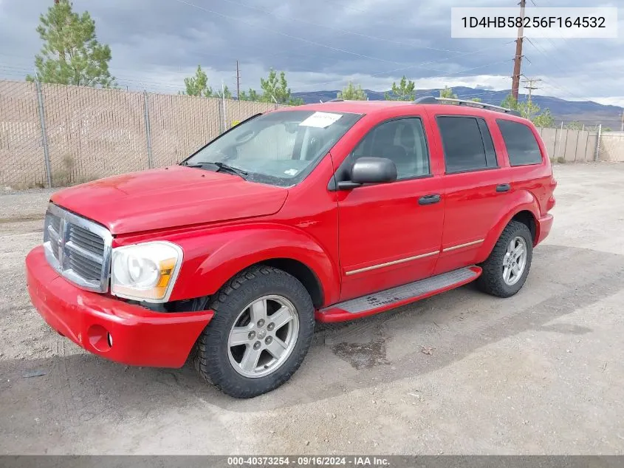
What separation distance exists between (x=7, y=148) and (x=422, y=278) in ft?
38.8

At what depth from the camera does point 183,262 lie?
2568 mm

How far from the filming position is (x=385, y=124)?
3711 mm

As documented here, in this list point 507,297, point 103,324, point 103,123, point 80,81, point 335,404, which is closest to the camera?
point 103,324

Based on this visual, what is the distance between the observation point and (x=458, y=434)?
9.04ft

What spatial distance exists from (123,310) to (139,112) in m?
12.8

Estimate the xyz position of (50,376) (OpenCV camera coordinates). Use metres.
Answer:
(-1.72, 0.94, 3.18)

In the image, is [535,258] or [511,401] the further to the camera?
[535,258]

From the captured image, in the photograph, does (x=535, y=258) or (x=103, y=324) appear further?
(x=535, y=258)

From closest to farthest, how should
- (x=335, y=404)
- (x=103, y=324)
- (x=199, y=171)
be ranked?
(x=103, y=324), (x=335, y=404), (x=199, y=171)

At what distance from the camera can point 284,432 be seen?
2.71m

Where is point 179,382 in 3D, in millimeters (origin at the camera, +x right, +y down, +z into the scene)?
(-871, 978, 3182)

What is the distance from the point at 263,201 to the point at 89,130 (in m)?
12.1

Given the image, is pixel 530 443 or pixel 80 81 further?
pixel 80 81

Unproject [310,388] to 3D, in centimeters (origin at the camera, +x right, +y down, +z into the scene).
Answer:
(-1, 102, 318)

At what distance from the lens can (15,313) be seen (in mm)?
4070

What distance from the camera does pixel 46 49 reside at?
65.4ft

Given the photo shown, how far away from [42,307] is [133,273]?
35.2 inches

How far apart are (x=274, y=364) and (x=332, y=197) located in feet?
3.81

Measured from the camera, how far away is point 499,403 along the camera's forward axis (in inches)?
121

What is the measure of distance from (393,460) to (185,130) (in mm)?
14191

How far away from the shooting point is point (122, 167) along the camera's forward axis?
13945mm

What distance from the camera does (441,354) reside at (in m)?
3.72
